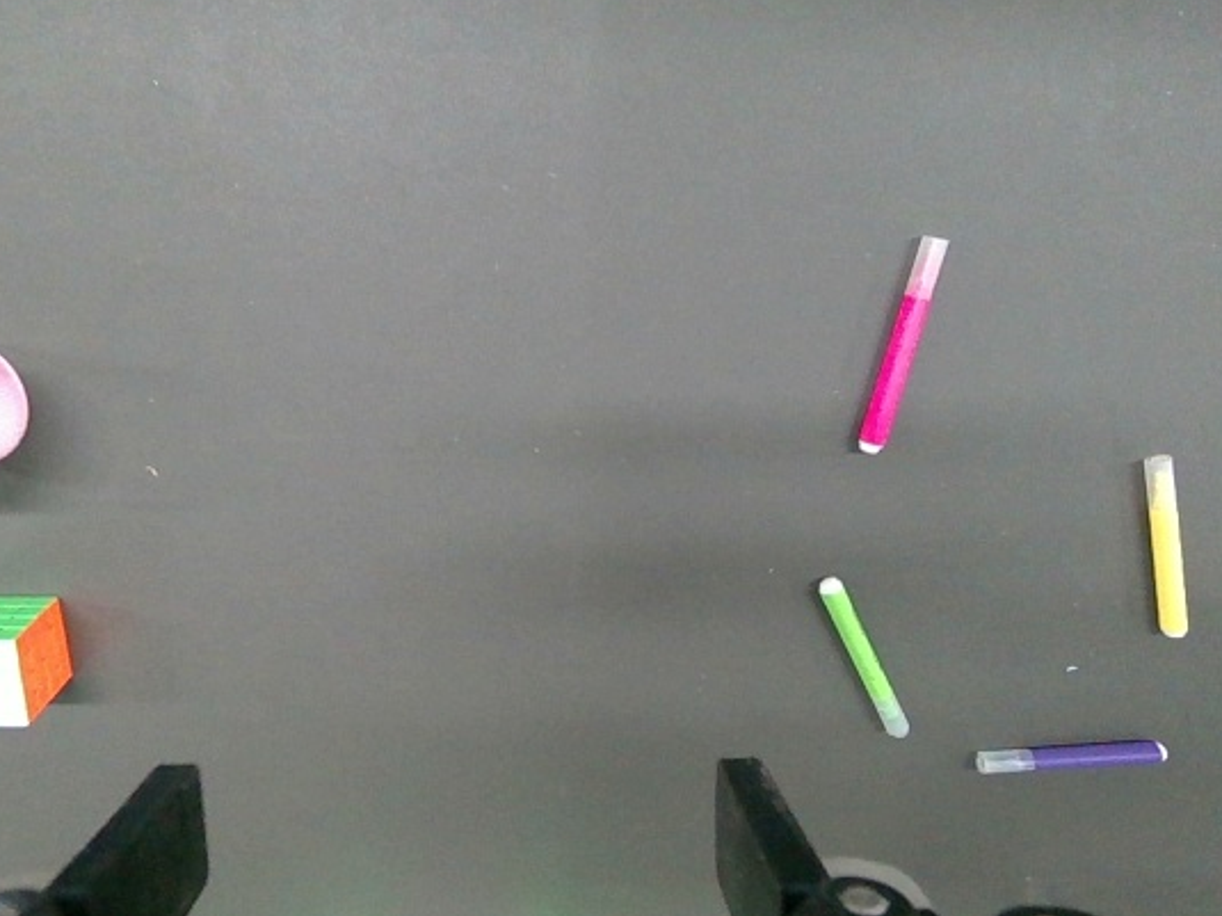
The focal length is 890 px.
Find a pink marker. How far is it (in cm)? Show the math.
Position in the image: (905, 339)
Endpoints: (869, 454), (936, 238)
Apparent size = sqrt((936 - 869)**2 + (454 - 238)**2) = 226 px
Physical size ~ 13.2 cm
Depth = focal length * physical size / apparent size = 890 * 13.2 / 226 = 52.0 cm
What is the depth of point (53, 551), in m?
0.567
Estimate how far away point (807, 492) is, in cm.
56.5
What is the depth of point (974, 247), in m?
0.519
